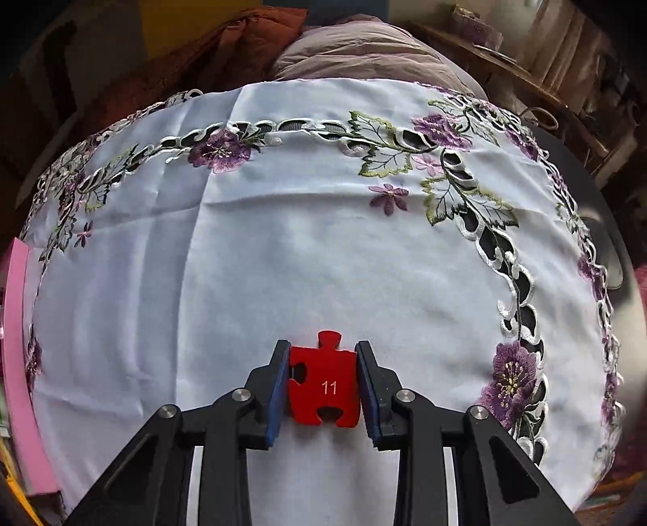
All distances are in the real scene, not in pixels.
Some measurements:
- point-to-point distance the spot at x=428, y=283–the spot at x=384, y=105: 8 in
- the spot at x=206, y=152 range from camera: 7 in
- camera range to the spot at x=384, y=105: 8 in
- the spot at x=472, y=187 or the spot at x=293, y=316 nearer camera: the spot at x=293, y=316
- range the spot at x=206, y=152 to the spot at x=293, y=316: 6 in
